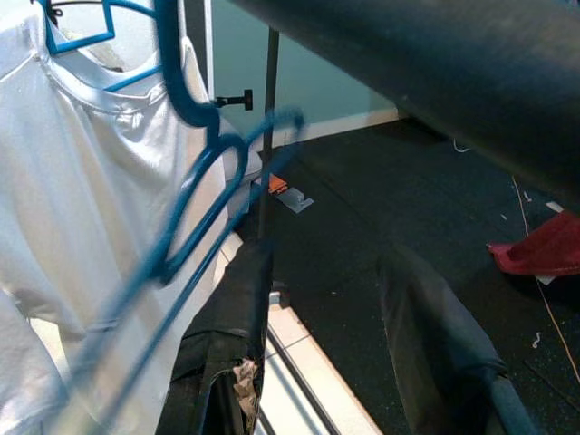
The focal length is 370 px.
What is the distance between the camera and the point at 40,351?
0.36 meters

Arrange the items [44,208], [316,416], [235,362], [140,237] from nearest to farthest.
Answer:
1. [235,362]
2. [44,208]
3. [140,237]
4. [316,416]

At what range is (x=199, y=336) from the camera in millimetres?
67

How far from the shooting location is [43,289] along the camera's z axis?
13.70 inches

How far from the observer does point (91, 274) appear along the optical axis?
396 mm

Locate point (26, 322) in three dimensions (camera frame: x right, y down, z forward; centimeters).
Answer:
(-24.6, 10.0, 34.5)

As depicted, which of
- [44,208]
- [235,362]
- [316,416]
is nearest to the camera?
[235,362]

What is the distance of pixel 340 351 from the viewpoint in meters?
0.94

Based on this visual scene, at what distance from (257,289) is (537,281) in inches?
54.67

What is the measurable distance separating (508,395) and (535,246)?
47.91 inches

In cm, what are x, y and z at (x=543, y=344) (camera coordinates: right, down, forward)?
(69.7, 35.4, 100.2)

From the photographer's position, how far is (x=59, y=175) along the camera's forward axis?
33.0cm

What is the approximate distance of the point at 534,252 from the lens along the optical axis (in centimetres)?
106.6

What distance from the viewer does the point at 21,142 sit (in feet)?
0.96

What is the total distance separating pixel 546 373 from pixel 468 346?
113.7 centimetres

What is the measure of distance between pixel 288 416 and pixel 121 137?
706 millimetres

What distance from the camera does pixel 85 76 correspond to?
12.67 inches

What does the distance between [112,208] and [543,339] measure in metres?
1.14

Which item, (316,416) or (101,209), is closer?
(101,209)

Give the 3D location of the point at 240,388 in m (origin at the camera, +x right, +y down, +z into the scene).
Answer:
(-0.008, 0.029, 0.062)

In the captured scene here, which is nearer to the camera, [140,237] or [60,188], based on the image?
[60,188]

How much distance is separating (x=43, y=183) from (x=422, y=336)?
1.143 feet
